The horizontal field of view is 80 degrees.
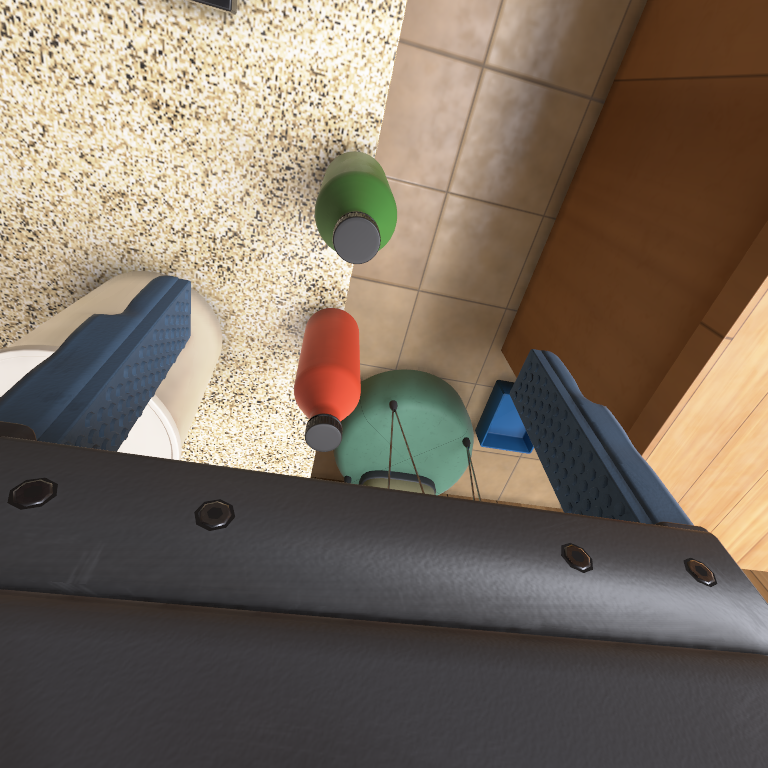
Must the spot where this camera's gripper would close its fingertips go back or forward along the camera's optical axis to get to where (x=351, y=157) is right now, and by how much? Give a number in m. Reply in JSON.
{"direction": "forward", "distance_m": 0.288}

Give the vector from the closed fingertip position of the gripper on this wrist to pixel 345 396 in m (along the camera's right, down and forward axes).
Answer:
(-0.032, 0.026, 0.300)

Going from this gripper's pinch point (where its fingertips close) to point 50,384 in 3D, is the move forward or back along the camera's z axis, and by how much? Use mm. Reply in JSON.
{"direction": "back", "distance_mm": 66}

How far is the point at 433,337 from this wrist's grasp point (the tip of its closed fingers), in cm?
150.6

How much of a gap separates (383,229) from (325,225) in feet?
0.153

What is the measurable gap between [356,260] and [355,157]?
17.0 cm

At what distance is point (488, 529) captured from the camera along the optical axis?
6.6 centimetres

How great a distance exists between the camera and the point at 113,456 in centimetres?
6.1

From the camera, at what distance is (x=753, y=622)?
0.209 ft

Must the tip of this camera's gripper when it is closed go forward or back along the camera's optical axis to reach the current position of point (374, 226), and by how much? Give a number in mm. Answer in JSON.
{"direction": "forward", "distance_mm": 165}

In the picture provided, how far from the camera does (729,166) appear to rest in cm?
82.7

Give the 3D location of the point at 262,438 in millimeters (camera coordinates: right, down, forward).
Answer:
(-184, 82, 691)

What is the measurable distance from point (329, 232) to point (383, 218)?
4.4cm

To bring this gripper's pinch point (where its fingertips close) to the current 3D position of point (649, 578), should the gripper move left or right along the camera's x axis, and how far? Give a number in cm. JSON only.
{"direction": "right", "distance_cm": 4.4}

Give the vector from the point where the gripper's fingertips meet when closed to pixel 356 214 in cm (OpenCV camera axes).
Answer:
(-1.3, -10.4, 16.4)

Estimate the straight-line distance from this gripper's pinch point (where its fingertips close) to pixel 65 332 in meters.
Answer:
0.358

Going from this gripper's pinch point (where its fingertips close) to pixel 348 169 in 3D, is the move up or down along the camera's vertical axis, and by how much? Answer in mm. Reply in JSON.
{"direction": "up", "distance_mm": 163}

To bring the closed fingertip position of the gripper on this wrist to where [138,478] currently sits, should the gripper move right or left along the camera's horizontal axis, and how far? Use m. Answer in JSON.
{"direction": "left", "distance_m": 0.026}

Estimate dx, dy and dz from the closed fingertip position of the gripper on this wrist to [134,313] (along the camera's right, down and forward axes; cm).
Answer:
(-5.6, -0.4, -3.8)

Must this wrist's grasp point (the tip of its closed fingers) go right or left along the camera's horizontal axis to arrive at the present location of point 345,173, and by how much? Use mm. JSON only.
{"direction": "left", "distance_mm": 25}
